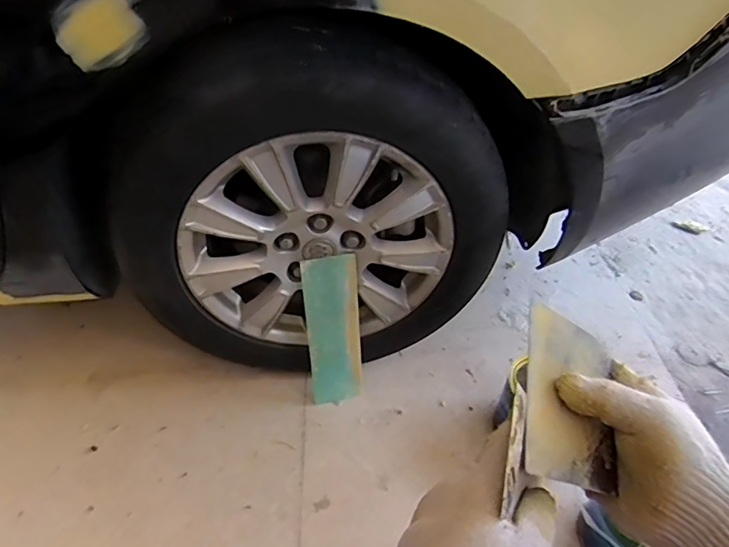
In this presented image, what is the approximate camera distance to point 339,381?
1026 mm

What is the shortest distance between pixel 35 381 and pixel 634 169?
1.22 meters

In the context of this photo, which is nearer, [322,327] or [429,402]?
[322,327]

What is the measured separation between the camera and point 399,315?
1.00 metres

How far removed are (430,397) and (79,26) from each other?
2.869 feet

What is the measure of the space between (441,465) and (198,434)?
1.549 feet

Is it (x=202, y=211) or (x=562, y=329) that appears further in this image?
(x=202, y=211)

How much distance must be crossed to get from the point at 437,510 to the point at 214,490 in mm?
678

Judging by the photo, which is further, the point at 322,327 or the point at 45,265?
the point at 322,327

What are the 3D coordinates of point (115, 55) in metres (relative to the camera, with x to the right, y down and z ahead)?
(-0.279, -0.244, 0.559)

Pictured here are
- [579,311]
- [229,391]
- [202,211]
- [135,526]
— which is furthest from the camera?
[579,311]

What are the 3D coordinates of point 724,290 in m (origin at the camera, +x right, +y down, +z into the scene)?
(1.036, 0.050, 1.461)

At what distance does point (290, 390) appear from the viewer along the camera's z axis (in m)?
1.05

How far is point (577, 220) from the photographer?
33.48 inches

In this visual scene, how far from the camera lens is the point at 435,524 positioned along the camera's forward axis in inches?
12.91

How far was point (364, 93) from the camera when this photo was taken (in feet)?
2.21

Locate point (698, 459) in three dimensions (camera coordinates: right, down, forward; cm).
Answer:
(21.9, 12.2, 33.2)

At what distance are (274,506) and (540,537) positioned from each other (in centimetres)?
67.3

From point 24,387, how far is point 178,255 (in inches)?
20.61

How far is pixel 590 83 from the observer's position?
1346 mm

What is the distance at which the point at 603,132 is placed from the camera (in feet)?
2.36

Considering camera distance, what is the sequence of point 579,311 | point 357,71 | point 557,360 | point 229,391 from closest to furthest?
point 557,360
point 357,71
point 229,391
point 579,311

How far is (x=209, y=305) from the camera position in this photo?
914 mm
